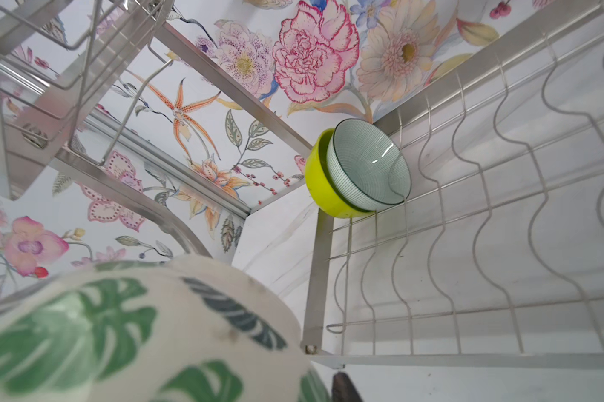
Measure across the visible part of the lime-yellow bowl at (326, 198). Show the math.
Actual span ~ 8.9 cm
Edge pixels: (314, 145), (348, 217)
Span in pixels = sqrt((348 - 314)**2 + (217 - 145)**2) = 80 px
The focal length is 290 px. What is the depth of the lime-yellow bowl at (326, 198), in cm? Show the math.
Depth = focal length * actual span / span in pixels = 290 * 8.9 / 80 = 32.3 cm
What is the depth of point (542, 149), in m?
0.264
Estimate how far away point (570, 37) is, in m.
0.270
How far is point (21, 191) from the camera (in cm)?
18.4
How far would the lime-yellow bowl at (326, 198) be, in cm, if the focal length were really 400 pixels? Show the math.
Depth = focal length * actual span / span in pixels = 400 * 8.9 / 80 = 44.5 cm
